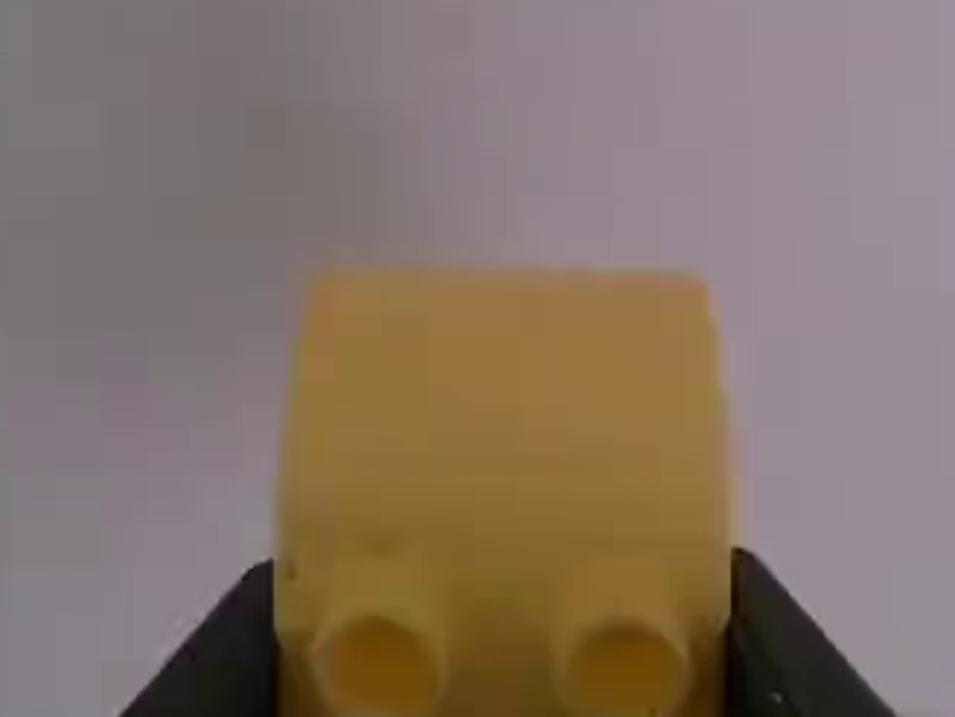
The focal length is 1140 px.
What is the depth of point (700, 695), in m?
0.079
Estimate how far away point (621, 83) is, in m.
0.185
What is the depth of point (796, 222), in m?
0.195
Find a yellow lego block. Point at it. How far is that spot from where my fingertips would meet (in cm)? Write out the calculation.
Where the fingertips would meet: at (505, 619), depth ≈ 9.5 cm
Yellow lego block: at (505, 561), depth ≈ 8.0 cm
Forward = object depth - fingertip depth = 8.0 - 9.5 = -1.5 cm
Right of the fingertips ≈ 0.0 cm
Down from the fingertips ≈ -1.0 cm
Straight-line distance = sqrt(forward^2 + right^2 + down^2) = sqrt((-1.5)^2 + 0.0^2 + (-1.0)^2) = 1.8 cm
